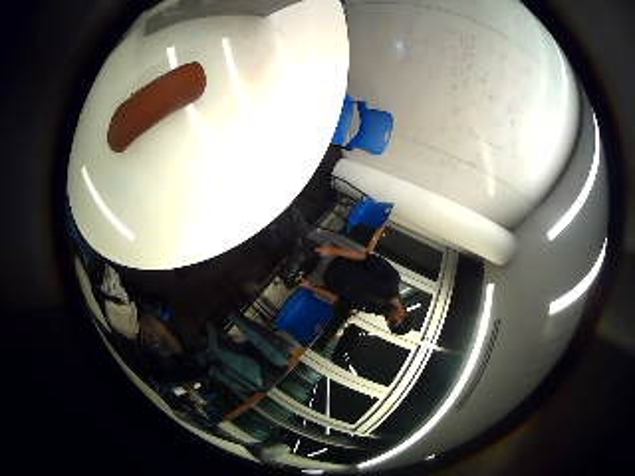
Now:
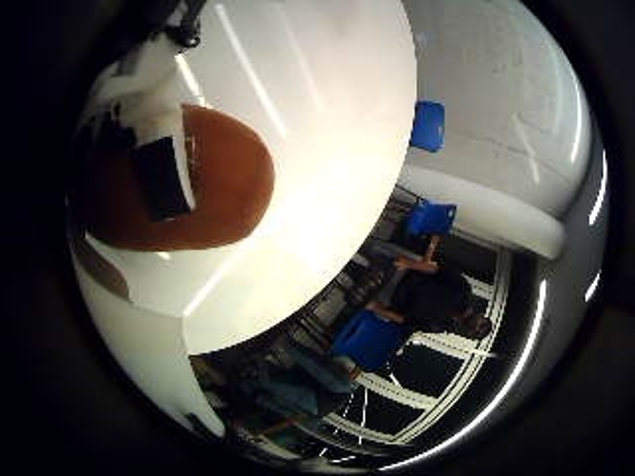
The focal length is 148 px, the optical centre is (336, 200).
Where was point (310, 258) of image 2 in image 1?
[228, 215]
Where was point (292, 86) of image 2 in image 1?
[218, 122]
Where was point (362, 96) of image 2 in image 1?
[267, 118]
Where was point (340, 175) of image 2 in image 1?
[248, 166]
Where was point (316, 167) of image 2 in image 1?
[231, 161]
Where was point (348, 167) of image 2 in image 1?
[254, 162]
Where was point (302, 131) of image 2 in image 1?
[222, 144]
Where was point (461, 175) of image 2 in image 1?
[407, 179]
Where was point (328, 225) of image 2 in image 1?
[240, 195]
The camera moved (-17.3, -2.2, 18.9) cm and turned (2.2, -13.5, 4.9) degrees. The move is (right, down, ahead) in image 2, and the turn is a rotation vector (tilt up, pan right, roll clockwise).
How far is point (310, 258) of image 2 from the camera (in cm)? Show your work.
Match in image 1: (228, 215)
Lens distortion: too large to triangulate
Depth by eye ≈ 25.5 cm
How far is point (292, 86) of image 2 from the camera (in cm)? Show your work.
Match in image 1: (218, 122)
Lens distortion: too large to triangulate
Depth by eye ≈ 13.7 cm
